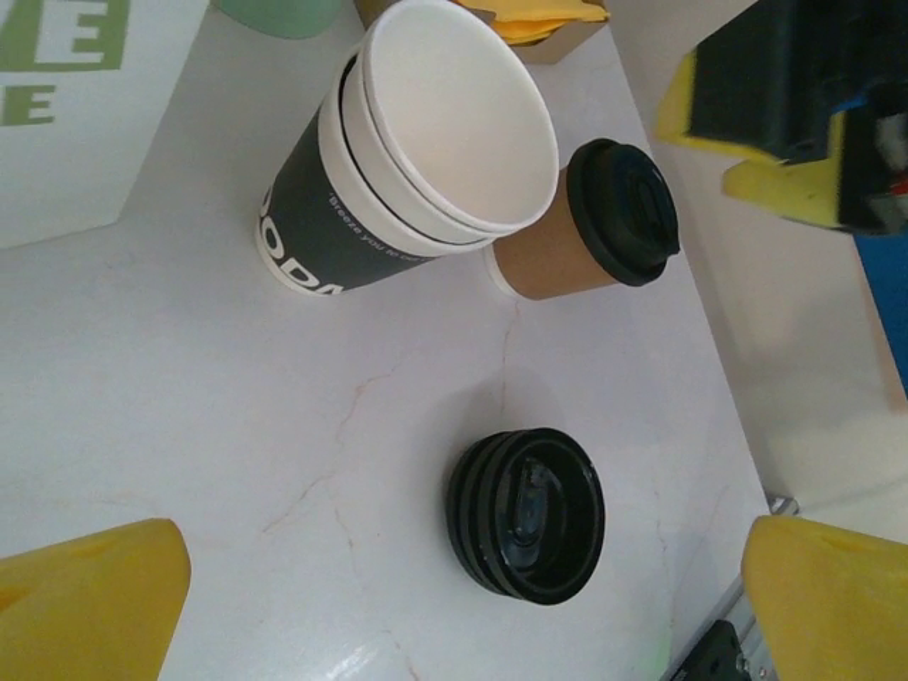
1. from the fingertips to the black lid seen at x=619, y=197, what's the x, y, z offset in mm? axes are x right, y down, z forward.
(87, -111, 206)
